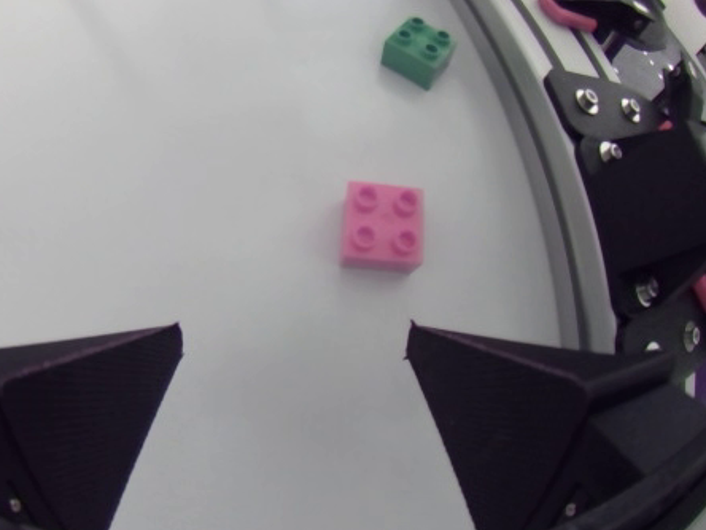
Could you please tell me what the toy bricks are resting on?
On a smooth, pale surface.
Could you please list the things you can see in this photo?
I can see two toy bricks, a pale surface, dark gripper fingers and some black hardware with metal bolts.
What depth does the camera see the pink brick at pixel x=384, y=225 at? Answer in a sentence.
Looking through the camera, the pink brick at pixel x=384, y=225 is about 5.5 inches away.
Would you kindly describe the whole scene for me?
The camera looks down at a smooth, pale surface where a couple of studded toy bricks sit apart from each other. Two dark gripper fingers reach in from the lower corners. A curved grey edge runs along the right side, with black bolted hardware beyond it.
